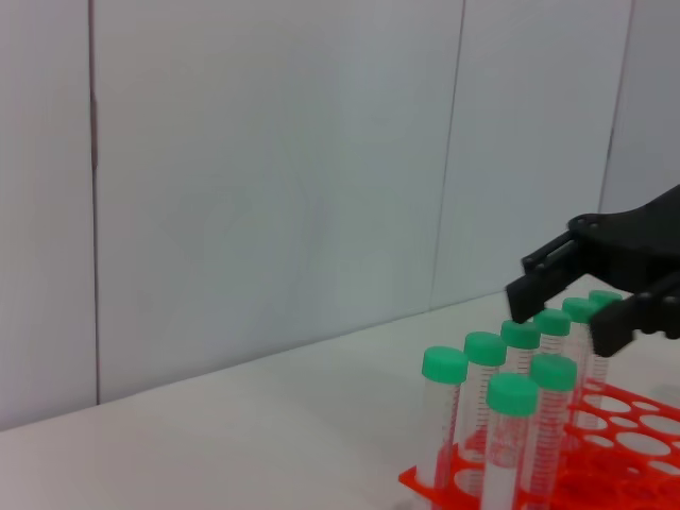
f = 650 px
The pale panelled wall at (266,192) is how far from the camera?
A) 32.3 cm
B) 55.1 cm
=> B
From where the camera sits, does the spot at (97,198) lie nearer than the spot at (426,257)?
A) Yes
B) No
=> A
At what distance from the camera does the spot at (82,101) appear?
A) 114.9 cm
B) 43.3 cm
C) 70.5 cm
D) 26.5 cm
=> B
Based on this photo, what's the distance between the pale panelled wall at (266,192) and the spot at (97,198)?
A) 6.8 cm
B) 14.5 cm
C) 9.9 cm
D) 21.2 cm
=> B
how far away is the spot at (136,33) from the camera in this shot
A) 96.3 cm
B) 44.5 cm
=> B
